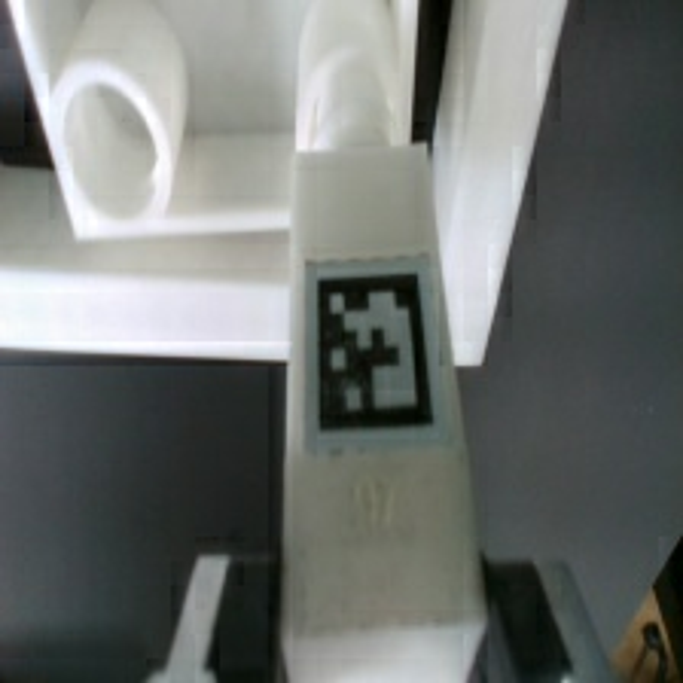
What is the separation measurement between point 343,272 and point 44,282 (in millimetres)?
130

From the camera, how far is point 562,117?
184mm

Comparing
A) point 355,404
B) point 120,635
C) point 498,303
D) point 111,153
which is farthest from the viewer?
point 120,635

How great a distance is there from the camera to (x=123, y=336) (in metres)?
0.179

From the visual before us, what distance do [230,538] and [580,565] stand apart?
227 mm

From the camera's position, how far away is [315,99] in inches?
4.69

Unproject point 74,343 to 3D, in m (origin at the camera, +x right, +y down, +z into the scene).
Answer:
(-0.101, 0.001, 0.180)

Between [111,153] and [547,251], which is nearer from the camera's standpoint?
[111,153]

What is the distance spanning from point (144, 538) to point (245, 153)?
17.3 cm

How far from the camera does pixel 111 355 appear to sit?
0.223m

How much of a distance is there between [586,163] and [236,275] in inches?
5.47

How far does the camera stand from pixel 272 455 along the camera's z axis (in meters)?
0.257

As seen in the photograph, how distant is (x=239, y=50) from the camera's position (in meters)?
0.164

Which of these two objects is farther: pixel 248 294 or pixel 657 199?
pixel 657 199

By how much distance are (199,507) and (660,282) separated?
9.55 inches

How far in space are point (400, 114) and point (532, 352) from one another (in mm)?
119

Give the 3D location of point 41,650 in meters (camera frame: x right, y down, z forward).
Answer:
(-0.211, 0.122, 0.333)

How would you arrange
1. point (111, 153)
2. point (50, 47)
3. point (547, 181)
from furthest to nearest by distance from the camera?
point (547, 181)
point (111, 153)
point (50, 47)

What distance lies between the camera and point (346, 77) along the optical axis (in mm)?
117

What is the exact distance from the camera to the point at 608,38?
171 millimetres

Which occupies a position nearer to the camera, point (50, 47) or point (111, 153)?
point (50, 47)

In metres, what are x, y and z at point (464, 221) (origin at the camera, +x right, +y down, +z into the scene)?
(0.041, -0.022, 0.167)

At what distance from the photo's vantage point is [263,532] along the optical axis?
0.286 meters
